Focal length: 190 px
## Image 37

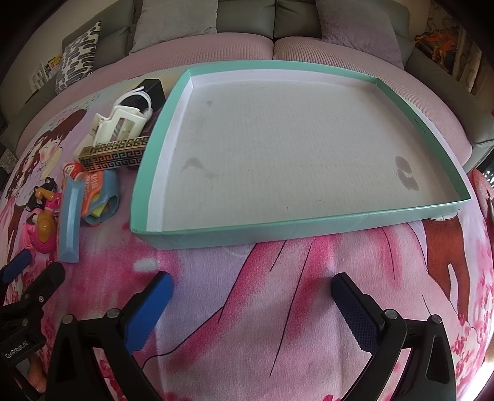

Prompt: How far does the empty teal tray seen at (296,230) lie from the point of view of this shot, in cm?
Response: 9.8

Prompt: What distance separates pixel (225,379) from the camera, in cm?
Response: 7.8

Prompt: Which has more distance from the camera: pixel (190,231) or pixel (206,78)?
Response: pixel (206,78)

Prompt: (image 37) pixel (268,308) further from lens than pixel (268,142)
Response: No

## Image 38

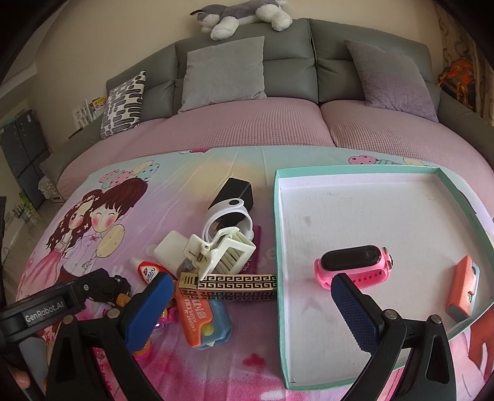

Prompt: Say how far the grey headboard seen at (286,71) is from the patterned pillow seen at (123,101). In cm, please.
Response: 91.7

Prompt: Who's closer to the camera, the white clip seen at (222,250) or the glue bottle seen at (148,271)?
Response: white clip

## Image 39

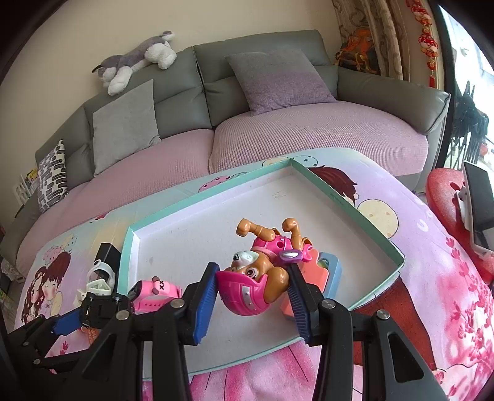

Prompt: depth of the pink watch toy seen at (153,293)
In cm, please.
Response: 14.8

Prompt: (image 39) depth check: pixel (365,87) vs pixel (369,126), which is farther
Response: pixel (365,87)

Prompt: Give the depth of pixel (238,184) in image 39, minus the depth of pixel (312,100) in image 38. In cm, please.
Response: -44.8

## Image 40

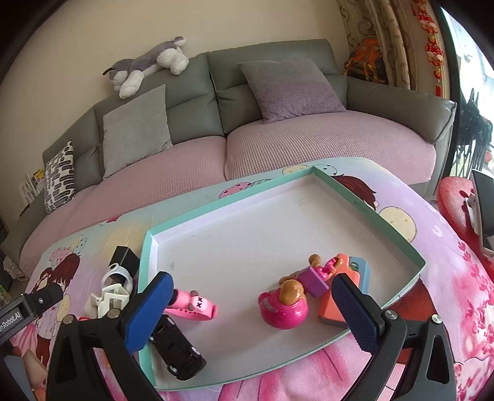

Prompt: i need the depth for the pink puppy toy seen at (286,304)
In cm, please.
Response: 12.8

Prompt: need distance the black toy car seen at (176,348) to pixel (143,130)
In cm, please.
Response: 88.4

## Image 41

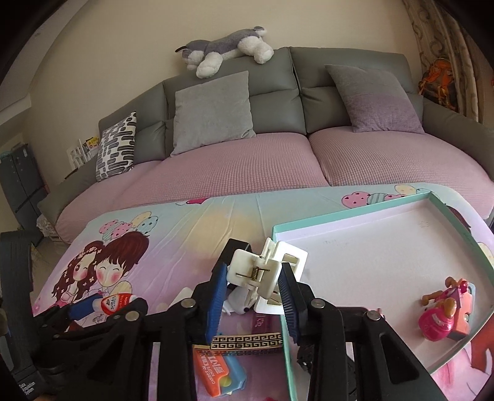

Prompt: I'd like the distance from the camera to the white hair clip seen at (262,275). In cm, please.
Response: 12.7

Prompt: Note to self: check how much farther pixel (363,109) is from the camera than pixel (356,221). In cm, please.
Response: 33.1

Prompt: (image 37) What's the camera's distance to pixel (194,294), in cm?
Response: 10.2

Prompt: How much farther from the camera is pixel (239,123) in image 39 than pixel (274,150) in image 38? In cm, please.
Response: 31.2

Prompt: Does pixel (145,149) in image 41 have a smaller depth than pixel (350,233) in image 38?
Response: No

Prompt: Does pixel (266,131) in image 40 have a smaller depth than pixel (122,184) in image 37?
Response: No

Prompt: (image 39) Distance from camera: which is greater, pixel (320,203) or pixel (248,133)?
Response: pixel (248,133)

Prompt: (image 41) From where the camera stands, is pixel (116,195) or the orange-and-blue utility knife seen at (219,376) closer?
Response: orange-and-blue utility knife seen at (219,376)

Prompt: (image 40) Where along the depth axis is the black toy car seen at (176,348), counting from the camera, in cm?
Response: 13.1

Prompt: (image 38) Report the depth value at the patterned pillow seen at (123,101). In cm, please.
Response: 77.0

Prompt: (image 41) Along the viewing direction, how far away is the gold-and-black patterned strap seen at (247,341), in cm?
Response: 14.1

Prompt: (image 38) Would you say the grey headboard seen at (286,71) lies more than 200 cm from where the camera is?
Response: No

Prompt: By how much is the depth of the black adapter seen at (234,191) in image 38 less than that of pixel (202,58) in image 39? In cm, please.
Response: 52.3

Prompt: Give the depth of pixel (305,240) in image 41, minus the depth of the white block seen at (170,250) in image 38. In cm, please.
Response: 6.8

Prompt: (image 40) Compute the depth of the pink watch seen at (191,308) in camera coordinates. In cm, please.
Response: 14.3

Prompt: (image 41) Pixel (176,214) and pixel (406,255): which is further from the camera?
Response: pixel (176,214)

